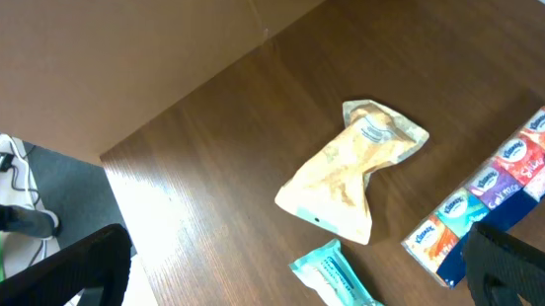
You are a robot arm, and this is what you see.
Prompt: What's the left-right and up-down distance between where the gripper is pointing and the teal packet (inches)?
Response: Before approaching the teal packet, the arm must first move 0.7 in right and 10.9 in down.

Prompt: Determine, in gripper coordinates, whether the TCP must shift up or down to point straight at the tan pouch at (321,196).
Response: To aim directly at the tan pouch at (321,196), the end effector must shift, in its own frame, down.

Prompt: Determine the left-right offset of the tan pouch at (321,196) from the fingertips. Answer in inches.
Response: Seen from the wrist camera, the tan pouch is offset from the fingertips by 0.7 in right.

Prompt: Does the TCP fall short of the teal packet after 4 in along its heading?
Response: yes

